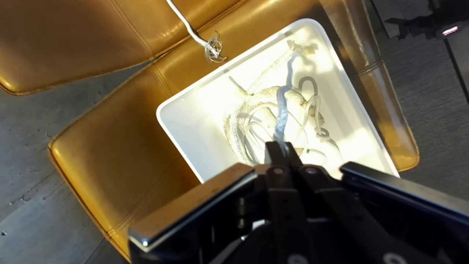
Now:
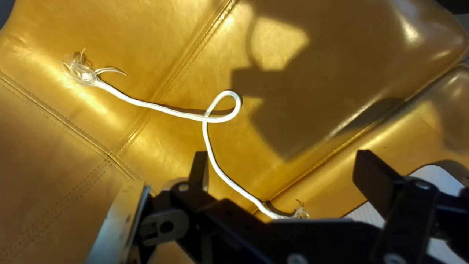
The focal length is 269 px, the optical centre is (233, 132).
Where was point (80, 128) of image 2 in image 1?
out of view
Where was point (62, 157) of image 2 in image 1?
out of view
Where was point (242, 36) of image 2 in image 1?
out of view
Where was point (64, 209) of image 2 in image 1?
out of view
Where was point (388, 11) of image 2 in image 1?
out of view
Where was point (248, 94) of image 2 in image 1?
out of view
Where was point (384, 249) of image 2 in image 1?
on the gripper
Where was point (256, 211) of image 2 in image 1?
[188, 37]
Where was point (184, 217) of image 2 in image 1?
on the gripper
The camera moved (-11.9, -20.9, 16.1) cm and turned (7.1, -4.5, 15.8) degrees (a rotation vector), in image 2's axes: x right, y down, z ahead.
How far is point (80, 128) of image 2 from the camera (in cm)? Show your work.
Same point in image 1: out of view, so can't triangulate
Depth ≈ 38.7 cm
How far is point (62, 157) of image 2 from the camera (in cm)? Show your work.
Same point in image 1: out of view, so can't triangulate
Depth ≈ 35.9 cm
